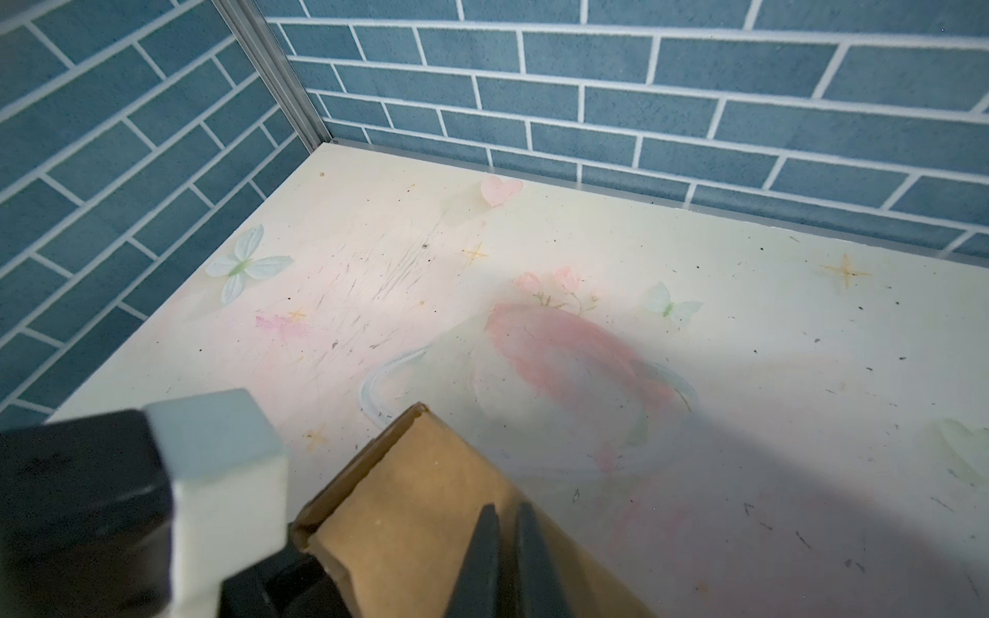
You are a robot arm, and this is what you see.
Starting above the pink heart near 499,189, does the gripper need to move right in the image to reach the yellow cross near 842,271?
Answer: Yes
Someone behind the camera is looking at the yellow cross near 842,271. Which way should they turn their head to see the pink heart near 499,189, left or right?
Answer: Left
